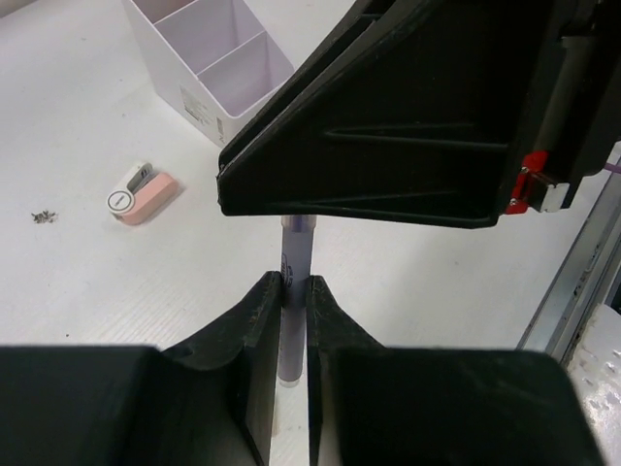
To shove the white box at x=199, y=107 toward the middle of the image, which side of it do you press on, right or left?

left

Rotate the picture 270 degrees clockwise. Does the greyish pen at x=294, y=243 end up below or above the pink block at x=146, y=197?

above

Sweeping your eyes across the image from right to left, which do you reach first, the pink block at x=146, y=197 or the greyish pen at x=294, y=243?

the greyish pen

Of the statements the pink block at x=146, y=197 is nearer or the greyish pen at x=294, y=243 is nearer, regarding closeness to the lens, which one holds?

the greyish pen is nearer

